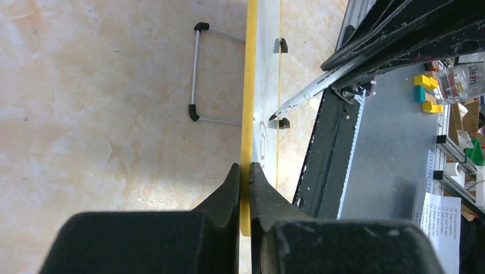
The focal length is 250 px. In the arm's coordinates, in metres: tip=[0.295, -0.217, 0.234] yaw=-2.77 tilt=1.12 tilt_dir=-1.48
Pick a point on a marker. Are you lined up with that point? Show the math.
Marker: pixel (332, 75)
Where the gripper would land if it went straight down: (166, 174)
Error right in the image ≈ 0.062 m
Error up in the image ≈ 0.068 m
Image right, in the arm's axes = (cos(yaw), sin(yaw)) = (cos(-2.77), sin(-2.77)) = (-0.932, -0.363)
Image up, in the arm's axes = (-sin(yaw), cos(yaw)) = (0.363, -0.932)
Move = error right * image right + error up * image up = 0.062 * (-0.932, -0.363) + 0.068 * (0.363, -0.932) = (-0.033, -0.086) m
Target = tip + move = (0.295, -0.217) + (-0.033, -0.086) = (0.262, -0.303) m
Length of the move = sqrt((-0.033)^2 + (-0.086)^2) = 0.092 m
Lined up (within 0.02 m)? 0.092 >= 0.02, so no
